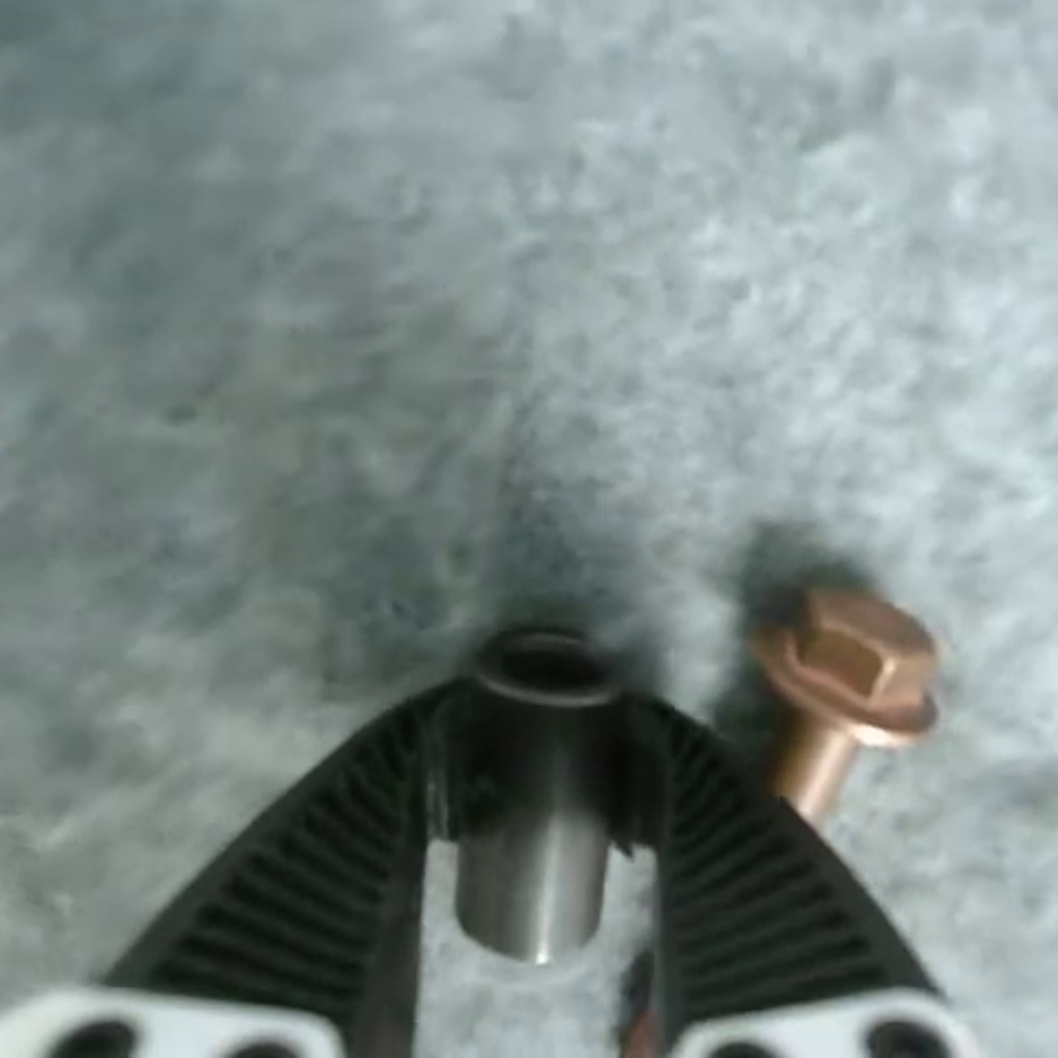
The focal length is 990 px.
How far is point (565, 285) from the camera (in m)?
0.106
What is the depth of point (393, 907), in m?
0.087
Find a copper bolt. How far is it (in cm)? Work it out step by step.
Location: (856, 671)
Opposite edges: (783, 628), (882, 747)
Apparent span = sqrt((882 - 783)^2 + (747 - 628)^2) = 155 px
Real span ≈ 1.6 cm
Distance from the camera = focal length * real span / apparent span = 990 * 1.6 / 155 = 10.2 cm
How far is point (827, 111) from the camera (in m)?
0.099
